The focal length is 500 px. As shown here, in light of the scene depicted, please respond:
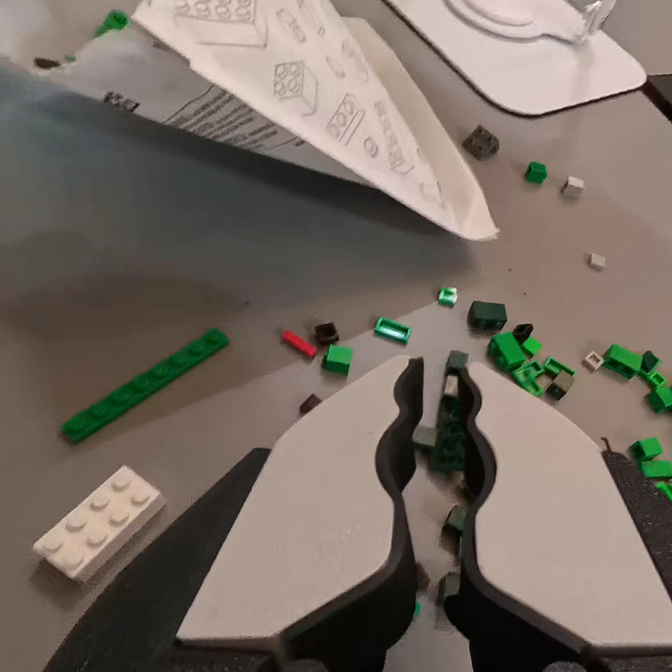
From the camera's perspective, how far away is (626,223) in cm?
29.0

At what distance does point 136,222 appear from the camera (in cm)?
25.5

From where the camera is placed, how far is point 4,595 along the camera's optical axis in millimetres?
163

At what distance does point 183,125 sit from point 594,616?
21.3cm

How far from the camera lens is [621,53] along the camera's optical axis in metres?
0.41

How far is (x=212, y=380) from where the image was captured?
20.9 centimetres

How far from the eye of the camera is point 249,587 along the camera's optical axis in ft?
0.23

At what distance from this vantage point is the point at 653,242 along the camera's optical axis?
0.927 feet

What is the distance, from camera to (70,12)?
0.23 m

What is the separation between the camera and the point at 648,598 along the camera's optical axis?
0.06 metres

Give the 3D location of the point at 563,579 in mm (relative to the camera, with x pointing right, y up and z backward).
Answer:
(32, -34, -61)

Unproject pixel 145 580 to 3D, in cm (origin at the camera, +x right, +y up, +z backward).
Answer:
(-2.6, -3.5, -7.3)

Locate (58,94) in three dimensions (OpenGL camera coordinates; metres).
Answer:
(-0.129, 0.113, -0.300)

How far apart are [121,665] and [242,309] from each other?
17.7 centimetres
